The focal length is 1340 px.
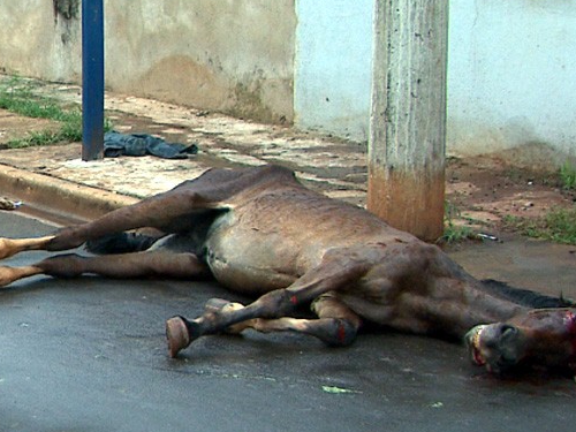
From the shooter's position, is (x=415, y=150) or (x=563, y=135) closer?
(x=415, y=150)

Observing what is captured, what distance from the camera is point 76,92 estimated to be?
14129 millimetres

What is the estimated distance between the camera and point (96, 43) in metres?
10.2

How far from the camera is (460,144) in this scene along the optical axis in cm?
1067

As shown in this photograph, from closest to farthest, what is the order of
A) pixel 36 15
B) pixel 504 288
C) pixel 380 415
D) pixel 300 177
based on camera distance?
pixel 380 415
pixel 504 288
pixel 300 177
pixel 36 15

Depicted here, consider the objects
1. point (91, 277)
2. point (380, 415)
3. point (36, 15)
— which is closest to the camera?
point (380, 415)

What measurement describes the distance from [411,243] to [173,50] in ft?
25.0

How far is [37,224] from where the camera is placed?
29.2 ft

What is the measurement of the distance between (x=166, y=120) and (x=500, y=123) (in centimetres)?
349

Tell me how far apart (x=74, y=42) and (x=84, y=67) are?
4.72 meters

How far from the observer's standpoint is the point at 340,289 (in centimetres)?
602

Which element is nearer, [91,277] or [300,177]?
[91,277]

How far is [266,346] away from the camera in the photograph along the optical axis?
5.99 metres

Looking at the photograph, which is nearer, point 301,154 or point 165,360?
point 165,360

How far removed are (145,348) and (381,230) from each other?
1278 mm

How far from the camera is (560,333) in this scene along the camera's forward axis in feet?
17.8

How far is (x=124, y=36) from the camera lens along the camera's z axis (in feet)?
45.5

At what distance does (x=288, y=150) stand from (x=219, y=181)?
387 centimetres

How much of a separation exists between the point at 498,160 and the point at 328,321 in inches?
188

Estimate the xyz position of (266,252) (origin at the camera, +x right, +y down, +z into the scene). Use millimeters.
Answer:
(-104, 180, 6557)

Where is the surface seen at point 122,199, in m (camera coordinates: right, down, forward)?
(-1.11, -0.11, 8.99)

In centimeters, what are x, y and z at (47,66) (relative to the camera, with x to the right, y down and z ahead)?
(-270, -168, 1512)

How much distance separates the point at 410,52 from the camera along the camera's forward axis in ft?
25.2
